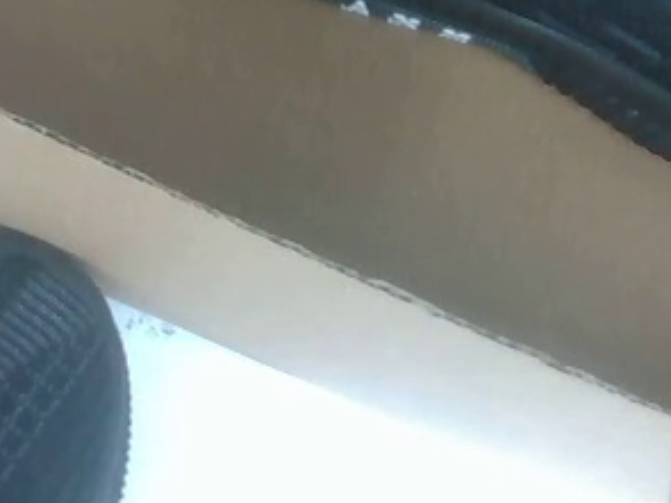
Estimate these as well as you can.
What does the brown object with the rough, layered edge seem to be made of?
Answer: It seems to be made of cardboard.
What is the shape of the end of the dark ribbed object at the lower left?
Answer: Rounded, with ridges
More than 860 millimeters between the camera and pixel (569, 151)?
Answer: no
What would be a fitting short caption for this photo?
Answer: Close-up of a cardboard edge
